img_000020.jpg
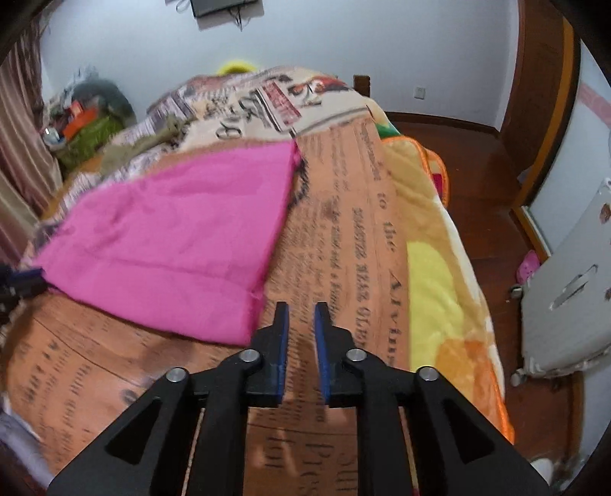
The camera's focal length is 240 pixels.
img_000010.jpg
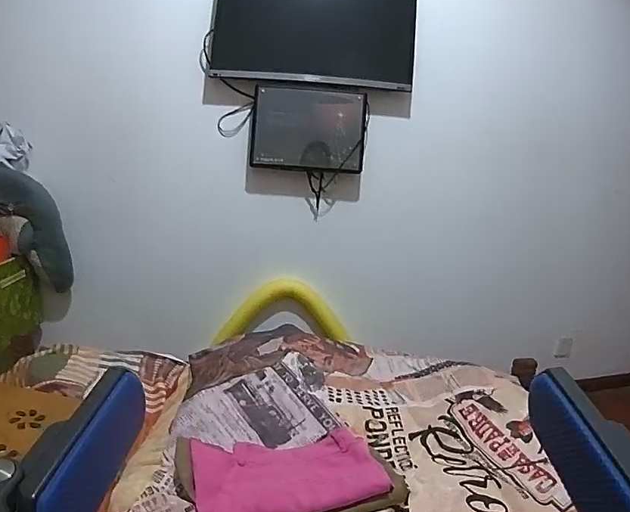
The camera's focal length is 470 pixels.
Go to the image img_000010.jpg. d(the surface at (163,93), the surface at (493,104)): 50.2 inches
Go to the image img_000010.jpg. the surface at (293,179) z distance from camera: 66.3 inches
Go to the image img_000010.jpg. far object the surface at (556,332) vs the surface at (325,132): the surface at (556,332)
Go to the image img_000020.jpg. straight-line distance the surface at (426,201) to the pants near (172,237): 11.2 inches
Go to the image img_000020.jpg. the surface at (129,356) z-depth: 4.6 inches
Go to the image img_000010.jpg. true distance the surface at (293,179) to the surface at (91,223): 31.7 inches
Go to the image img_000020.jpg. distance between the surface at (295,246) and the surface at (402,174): 6.9 inches
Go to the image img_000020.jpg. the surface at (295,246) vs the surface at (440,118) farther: the surface at (440,118)
